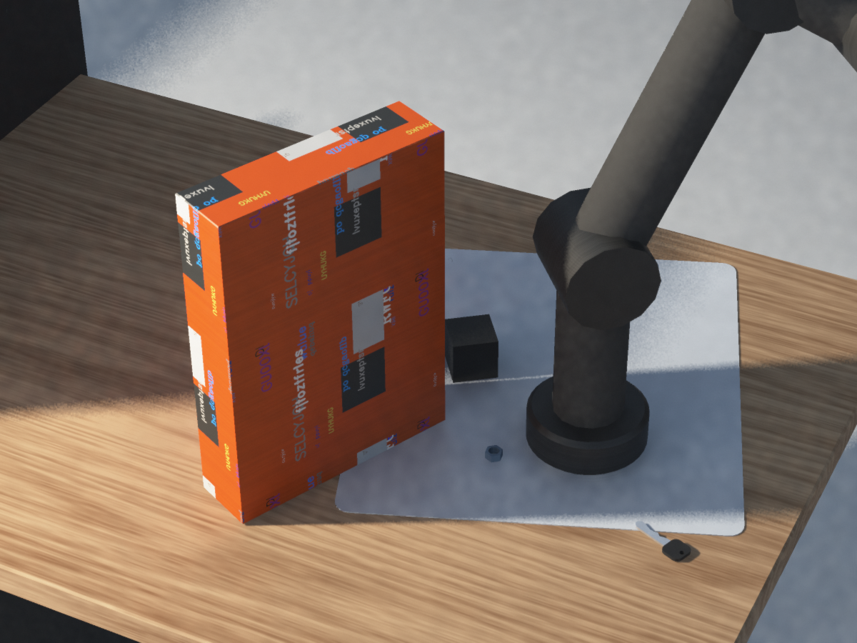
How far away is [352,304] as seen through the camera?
1.574m

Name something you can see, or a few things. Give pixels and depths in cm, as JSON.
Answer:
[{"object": "cube", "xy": [471, 348], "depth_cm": 173.7}, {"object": "nut", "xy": [493, 451], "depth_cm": 168.2}]

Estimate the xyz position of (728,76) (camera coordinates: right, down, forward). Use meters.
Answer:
(0.215, -0.175, 1.484)

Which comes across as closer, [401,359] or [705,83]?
[705,83]

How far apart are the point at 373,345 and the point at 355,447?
96 mm

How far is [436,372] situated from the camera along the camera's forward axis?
1.679 meters

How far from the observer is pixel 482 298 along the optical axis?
1850 millimetres

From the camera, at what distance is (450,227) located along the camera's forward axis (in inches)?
76.39

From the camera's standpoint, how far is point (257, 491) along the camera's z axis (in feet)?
5.281

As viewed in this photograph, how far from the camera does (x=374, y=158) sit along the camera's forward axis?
1.514 m

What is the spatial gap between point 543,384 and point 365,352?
0.561 ft

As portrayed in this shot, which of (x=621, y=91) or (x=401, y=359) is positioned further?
(x=621, y=91)

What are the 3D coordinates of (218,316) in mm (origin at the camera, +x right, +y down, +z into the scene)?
(-153, -4, 1503)

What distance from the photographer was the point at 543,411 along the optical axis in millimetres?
1671

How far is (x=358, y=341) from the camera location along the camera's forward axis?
1.599m

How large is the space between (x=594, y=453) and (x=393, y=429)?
0.165 meters

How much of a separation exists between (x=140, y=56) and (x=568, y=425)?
2.519m

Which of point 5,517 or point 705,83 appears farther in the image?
point 5,517
